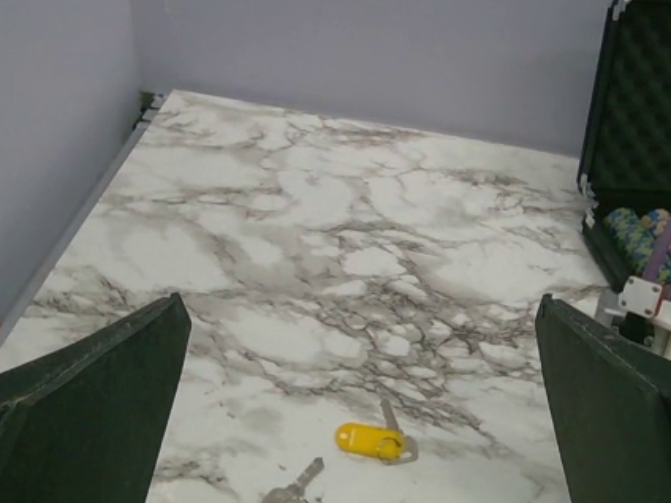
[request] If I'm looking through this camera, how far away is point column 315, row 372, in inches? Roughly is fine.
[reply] 19 inches
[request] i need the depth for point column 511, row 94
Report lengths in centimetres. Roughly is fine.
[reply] 74 centimetres
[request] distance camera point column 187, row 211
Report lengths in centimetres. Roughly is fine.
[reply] 61 centimetres
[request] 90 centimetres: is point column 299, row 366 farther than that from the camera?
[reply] nope
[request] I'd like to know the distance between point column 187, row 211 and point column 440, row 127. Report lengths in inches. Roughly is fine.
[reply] 14 inches
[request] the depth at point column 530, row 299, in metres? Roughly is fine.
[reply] 0.57 metres
